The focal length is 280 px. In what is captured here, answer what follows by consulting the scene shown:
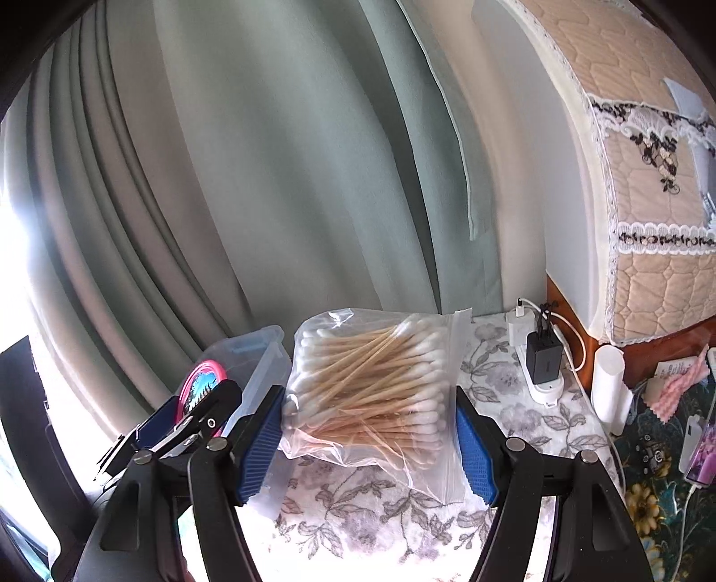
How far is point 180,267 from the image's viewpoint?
1.596 feet

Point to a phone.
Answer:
[703, 457]

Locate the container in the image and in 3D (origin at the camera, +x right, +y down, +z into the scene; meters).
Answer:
(264, 354), at (-0.143, 0.057, 0.382)

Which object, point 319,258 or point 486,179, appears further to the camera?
point 319,258

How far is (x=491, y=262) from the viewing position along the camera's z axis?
1.475 feet

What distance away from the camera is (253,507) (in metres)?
0.284

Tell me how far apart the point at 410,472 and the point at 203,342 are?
1.998ft

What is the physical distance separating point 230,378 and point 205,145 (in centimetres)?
44.8

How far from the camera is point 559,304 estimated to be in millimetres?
359

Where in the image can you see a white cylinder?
(609,385)

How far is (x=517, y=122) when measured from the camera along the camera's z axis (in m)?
0.284

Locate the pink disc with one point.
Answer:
(204, 385)

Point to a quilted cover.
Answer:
[649, 179]

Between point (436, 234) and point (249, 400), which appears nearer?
point (249, 400)

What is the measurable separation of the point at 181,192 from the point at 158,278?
0.190 metres

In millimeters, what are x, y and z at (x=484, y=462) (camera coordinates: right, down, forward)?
(36, 44, 68)

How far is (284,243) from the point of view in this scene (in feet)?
1.465

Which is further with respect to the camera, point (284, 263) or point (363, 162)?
point (284, 263)

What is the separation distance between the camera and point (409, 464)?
4.05 inches

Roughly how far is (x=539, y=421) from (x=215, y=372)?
1.231 feet

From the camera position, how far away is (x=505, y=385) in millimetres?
367

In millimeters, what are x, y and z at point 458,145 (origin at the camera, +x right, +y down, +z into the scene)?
(133, -235, 311)
